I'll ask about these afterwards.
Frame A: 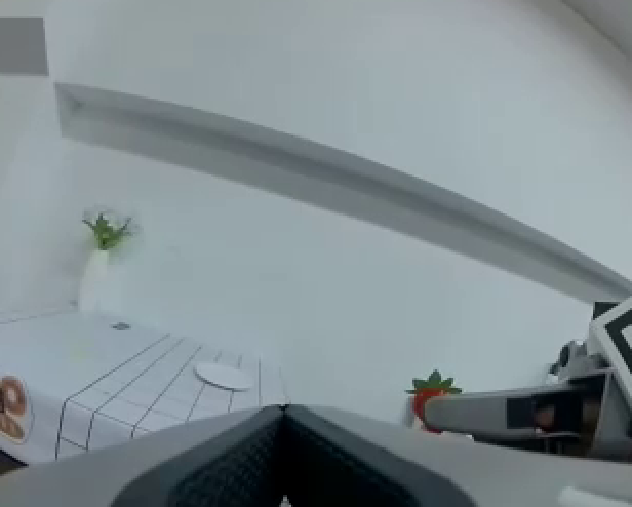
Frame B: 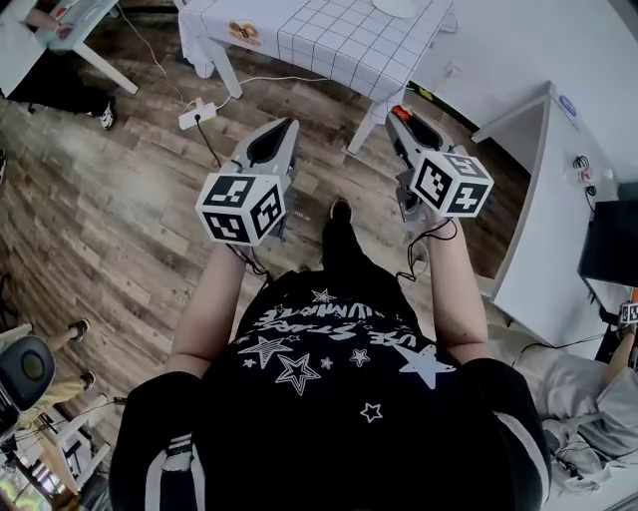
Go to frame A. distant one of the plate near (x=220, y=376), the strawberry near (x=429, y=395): the plate
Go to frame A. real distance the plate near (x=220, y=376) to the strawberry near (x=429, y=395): 614 mm
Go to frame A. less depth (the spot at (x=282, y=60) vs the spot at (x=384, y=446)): the spot at (x=384, y=446)
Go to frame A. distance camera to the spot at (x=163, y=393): 521 mm
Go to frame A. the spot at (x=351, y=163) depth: 960 mm
